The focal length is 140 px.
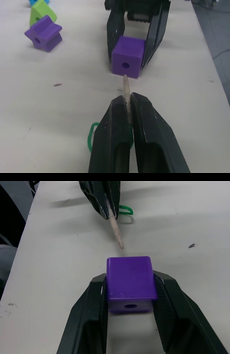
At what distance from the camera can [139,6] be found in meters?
0.16

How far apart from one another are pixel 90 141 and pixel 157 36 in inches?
4.36

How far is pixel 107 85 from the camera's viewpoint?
140 mm

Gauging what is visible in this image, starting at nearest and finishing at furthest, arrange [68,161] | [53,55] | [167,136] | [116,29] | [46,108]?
1. [167,136]
2. [68,161]
3. [46,108]
4. [116,29]
5. [53,55]

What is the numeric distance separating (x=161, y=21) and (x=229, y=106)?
102 mm

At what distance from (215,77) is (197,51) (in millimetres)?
43

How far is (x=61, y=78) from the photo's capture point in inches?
5.71

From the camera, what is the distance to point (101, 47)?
0.18 meters

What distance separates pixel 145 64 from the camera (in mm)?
137

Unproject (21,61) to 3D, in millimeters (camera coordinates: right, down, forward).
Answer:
(-108, -28, 161)

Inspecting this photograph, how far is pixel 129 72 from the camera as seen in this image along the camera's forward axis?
0.14 metres

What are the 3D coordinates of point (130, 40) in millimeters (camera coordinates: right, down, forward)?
(15, -45, 142)

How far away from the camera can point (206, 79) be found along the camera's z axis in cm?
14.7

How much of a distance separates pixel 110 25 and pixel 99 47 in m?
0.04

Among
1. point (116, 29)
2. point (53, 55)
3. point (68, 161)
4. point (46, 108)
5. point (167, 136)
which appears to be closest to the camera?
point (167, 136)

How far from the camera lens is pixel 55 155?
100mm

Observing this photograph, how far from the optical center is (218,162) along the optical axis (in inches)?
3.86

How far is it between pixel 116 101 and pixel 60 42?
0.445ft

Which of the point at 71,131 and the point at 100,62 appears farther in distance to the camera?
the point at 100,62

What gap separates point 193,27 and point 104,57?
0.492 feet

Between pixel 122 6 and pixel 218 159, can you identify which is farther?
pixel 122 6

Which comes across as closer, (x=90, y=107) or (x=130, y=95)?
(x=130, y=95)

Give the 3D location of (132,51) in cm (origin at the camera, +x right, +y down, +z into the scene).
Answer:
(1.6, -3.2, 13.1)
